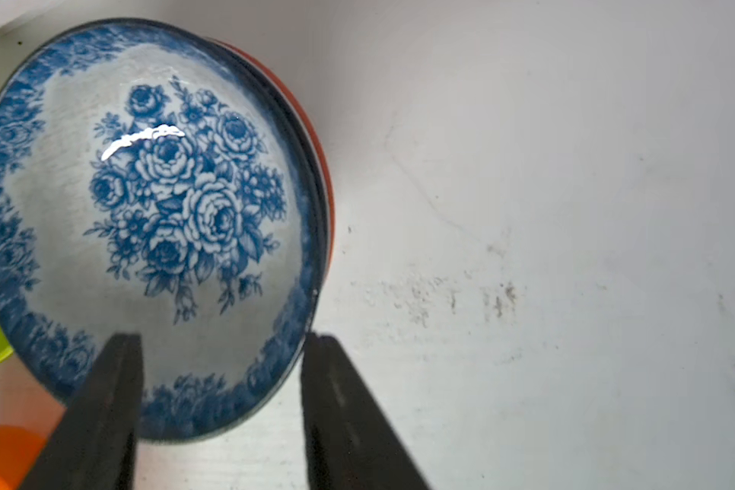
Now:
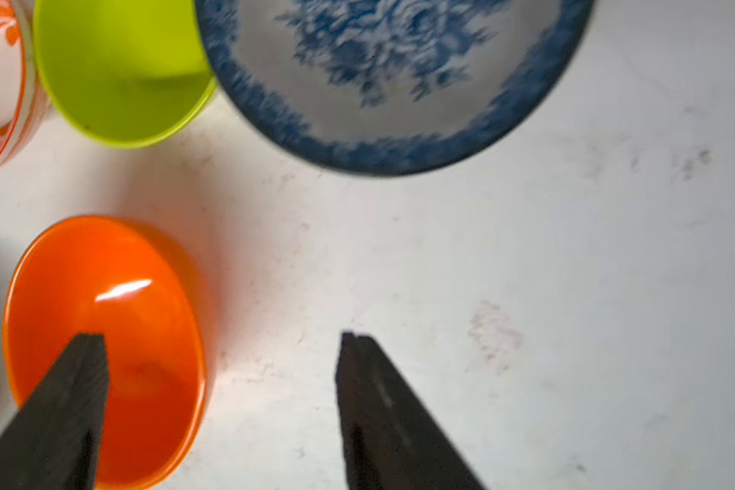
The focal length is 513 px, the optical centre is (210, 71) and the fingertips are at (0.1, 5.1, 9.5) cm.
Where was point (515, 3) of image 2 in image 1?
[288, 215]
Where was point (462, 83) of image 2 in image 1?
[257, 296]
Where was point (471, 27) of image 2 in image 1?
[262, 230]
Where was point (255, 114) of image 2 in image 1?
[53, 375]
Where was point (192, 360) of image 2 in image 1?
out of view
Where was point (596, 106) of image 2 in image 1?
[412, 252]
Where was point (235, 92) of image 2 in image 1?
[31, 353]
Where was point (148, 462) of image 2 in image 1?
out of view
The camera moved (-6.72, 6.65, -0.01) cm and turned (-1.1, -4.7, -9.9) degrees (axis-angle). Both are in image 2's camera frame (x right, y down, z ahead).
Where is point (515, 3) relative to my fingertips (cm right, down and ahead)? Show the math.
In image 1: (288, 215)
Lens distortion: small
Without the rotation = (288, 215) rotated by (1.1, 4.7, 9.9) degrees = (305, 221)
Shift in y = 221 − 3 = 218 px
Pixels from centre = 221 − 71 = 150 px
Depth = (focal length × move down − pixels from centre × move ahead) / shift = (513 × 6.65 − 150 × (-0.01)) / 218 = (3411.45 − (-1.5)) / 218 = 3412.95 / 218 = 15.7 cm
Right of the camera ≈ 9.4 cm
Down from the camera ≈ -1.9 cm
From the fingertips = (right, down, depth) − fingertips = (9.4, -1.9, 15.7) − (0.1, 5.1, 9.5) = (9.3, -7.0, 6.2) cm
Between the fingers? no
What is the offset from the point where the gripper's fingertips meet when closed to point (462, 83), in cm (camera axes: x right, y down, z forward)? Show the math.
In image 1: (257, 296)
Lens distortion: small
Without the rotation = (257, 296) rotated by (1.1, 4.7, 9.9) degrees = (260, 294)
Shift in y = 294 − 83 = 211 px
Pixels from centre = 294 − 71 = 223 px
Depth = (focal length × move down − pixels from centre × move ahead) / shift = (513 × 6.65 − 223 × (-0.01)) / 211 = (3411.45 − (-2.23)) / 211 = 3413.68 / 211 = 16.2 cm
Right of the camera = (x − centre x) × depth / focal length = (462 − 210) × 16.2 / 513 = 8.0 cm
Down from the camera = (y − centre y) × depth / focal length = (83 − 71) × 16.2 / 513 = 0.4 cm
From the fingertips = (right, down, depth) − fingertips = (8.0, 0.4, 16.2) − (0.1, 5.1, 9.5) = (7.9, -4.7, 6.7) cm
Between the fingers? no
